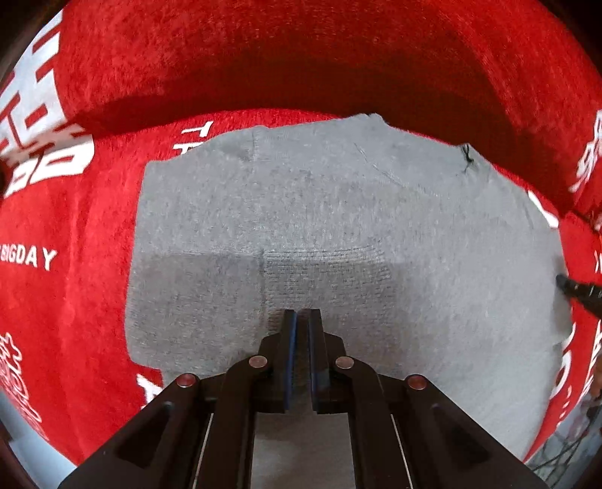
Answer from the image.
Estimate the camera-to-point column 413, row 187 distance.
7.0 inches

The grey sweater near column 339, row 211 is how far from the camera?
6.5 inches

